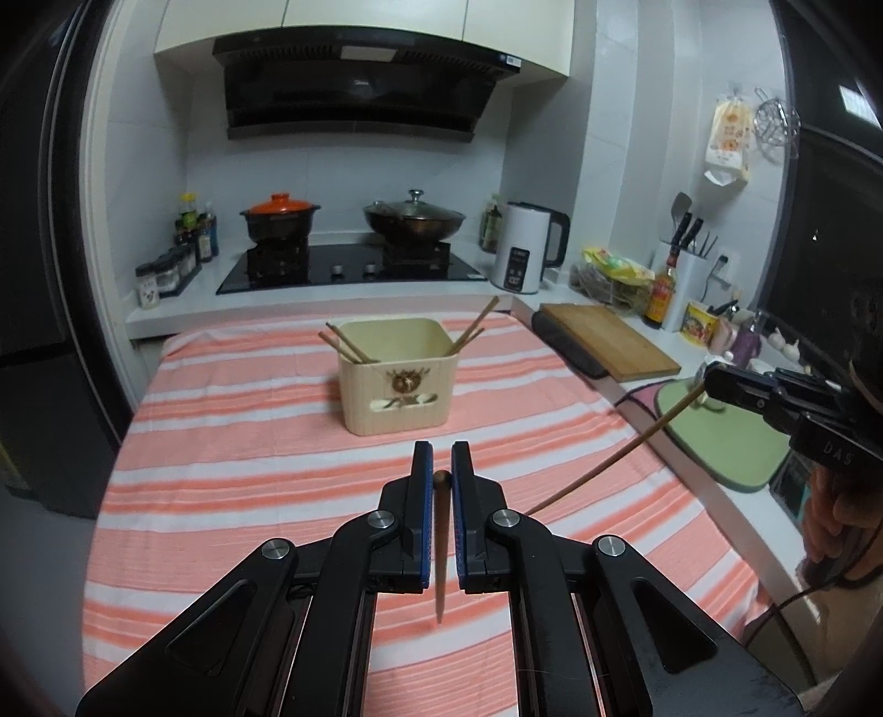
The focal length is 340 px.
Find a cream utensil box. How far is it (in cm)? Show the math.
Location: (406, 391)
Edges: (339, 379), (455, 372)
Size in pixels = sqrt((455 - 339)^2 + (379 - 372)^2) = 116 px
Real size: about 15.7 cm
Distance from the camera = focal length * real size / size in pixels = 340 * 15.7 / 116 = 46.0 cm
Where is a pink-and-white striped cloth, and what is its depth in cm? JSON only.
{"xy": [237, 451], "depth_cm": 40.6}
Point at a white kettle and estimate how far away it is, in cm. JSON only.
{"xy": [522, 247], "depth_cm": 83.5}
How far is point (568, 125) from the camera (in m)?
0.830
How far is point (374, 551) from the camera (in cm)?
7.2
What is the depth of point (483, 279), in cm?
95.4
